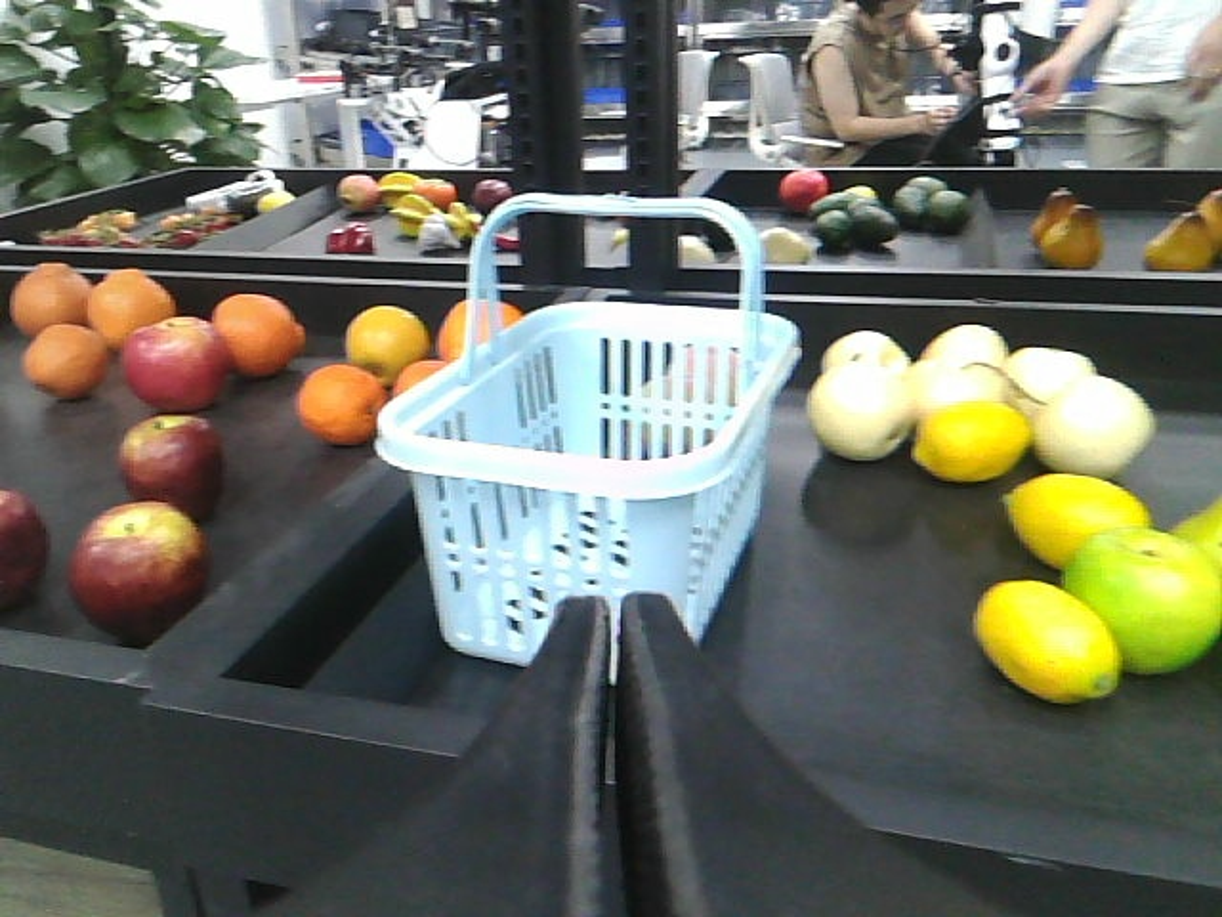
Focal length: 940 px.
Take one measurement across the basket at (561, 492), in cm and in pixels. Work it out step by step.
Physical size: about 27.5 cm
Opposite edges: (518, 663), (636, 200)
Apparent size = sqrt((636 - 518)^2 + (663 - 200)^2) = 478 px
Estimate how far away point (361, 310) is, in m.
1.17
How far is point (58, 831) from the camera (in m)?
0.53
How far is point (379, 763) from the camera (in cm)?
40.9
